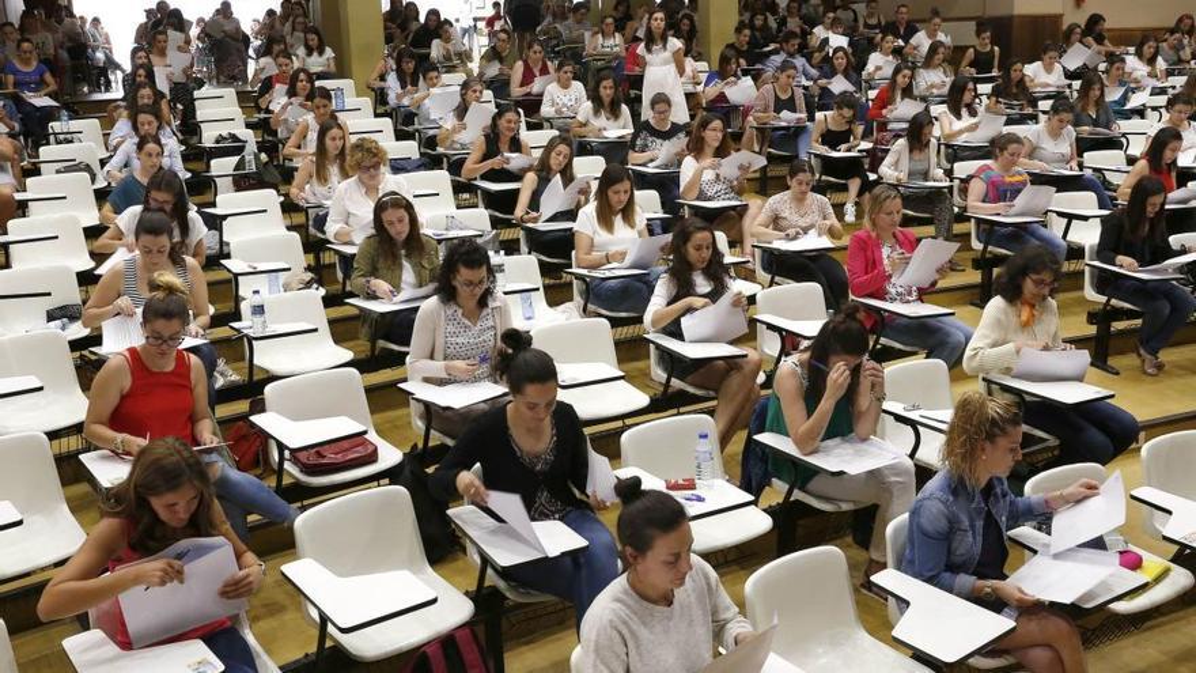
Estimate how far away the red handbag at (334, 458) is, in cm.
464.8
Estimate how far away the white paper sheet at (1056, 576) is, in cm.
371.5
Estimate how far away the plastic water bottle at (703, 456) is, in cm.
428.1
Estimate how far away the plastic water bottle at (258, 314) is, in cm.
549.2
